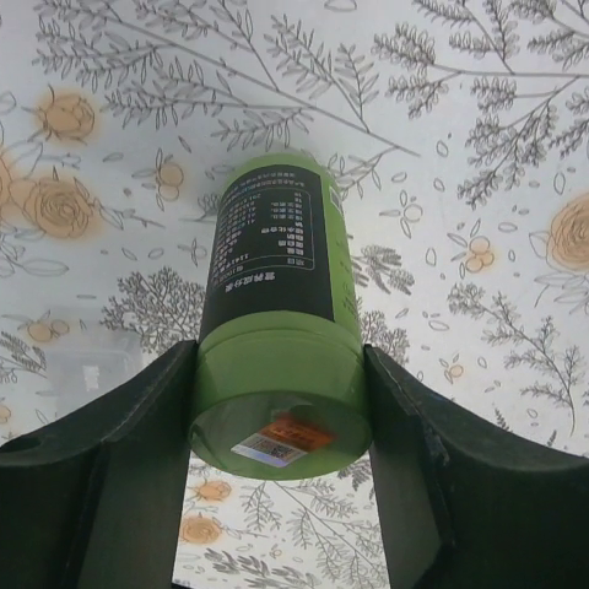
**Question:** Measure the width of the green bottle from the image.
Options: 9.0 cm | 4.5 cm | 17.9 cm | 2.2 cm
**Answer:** 4.5 cm

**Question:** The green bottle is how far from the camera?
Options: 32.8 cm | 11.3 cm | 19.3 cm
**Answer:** 11.3 cm

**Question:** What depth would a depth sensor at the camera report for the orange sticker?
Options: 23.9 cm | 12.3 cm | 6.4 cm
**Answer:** 12.3 cm

